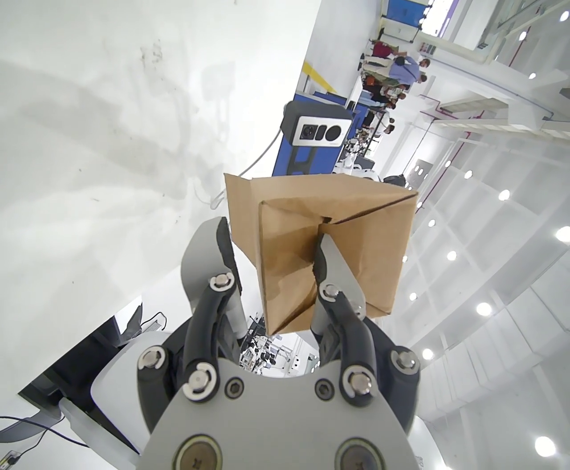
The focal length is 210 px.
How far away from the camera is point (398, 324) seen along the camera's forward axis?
5.582 meters

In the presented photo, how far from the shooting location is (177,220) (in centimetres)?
30.9

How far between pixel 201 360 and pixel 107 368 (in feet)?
1.394

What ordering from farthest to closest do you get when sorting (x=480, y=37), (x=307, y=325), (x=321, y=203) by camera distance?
(x=480, y=37), (x=307, y=325), (x=321, y=203)

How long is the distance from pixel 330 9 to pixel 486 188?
5.218 metres

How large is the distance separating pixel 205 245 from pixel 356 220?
3.26 inches

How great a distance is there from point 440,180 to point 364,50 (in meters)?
4.258

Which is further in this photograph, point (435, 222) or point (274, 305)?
point (435, 222)

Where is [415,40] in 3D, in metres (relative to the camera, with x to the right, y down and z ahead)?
(3.244, -4.708, 4.562)

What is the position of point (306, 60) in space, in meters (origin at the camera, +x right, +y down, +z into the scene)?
(0.302, -1.887, 2.147)

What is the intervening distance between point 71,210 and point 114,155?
5.9 cm

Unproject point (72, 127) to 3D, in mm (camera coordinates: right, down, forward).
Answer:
(-149, -82, 143)

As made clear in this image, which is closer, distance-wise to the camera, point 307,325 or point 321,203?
point 321,203

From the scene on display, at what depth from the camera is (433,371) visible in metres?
4.466

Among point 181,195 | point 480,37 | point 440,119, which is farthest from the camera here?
point 440,119

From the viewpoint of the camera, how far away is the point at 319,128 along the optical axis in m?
0.212

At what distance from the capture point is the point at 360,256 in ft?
0.422

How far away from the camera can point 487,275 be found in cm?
394.7

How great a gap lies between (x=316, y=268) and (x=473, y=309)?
5.773 m

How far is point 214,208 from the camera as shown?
39.3cm

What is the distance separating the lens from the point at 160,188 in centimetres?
25.2

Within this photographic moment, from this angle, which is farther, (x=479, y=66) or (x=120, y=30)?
(x=479, y=66)

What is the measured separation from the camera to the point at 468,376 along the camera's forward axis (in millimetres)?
3798
